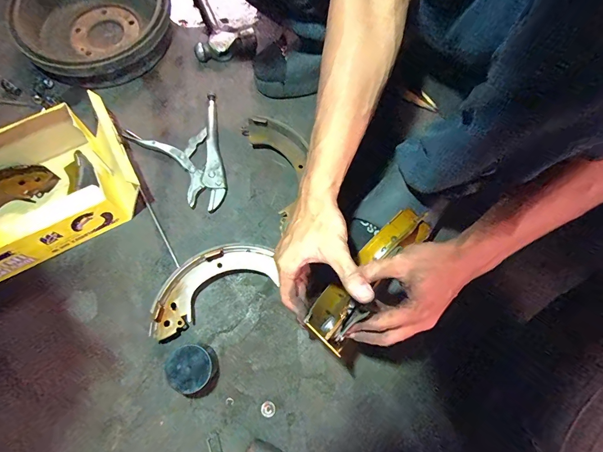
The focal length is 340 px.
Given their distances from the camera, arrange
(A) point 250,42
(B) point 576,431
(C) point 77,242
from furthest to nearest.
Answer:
1. (A) point 250,42
2. (C) point 77,242
3. (B) point 576,431

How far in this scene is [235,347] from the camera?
50.4 cm

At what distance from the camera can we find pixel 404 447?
451 millimetres

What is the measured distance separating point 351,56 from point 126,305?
0.469 metres

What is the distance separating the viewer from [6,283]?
1.678 ft

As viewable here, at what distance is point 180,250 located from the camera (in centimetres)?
54.7

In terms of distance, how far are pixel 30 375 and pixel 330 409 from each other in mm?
436

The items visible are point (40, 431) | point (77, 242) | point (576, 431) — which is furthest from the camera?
point (77, 242)

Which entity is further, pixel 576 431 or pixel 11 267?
pixel 11 267

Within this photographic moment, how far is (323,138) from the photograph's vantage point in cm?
38.5

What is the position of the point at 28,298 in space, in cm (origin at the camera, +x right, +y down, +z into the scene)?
(-43.3, 11.5, 51.1)

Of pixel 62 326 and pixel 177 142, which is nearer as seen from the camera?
pixel 62 326

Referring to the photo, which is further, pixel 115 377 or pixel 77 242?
pixel 77 242

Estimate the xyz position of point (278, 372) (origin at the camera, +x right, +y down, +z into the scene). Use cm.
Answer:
(-3.5, 21.5, 49.7)

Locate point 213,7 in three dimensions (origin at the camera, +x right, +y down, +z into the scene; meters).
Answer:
(-0.185, -0.453, 0.701)

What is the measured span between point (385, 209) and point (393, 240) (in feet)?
0.159

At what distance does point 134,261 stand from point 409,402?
0.463m

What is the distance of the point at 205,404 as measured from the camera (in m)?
0.479

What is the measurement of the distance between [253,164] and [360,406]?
0.419m

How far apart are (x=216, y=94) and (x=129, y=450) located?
59.7 cm

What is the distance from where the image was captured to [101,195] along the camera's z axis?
468mm

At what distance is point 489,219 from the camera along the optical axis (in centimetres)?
38.3

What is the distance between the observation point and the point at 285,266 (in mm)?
386
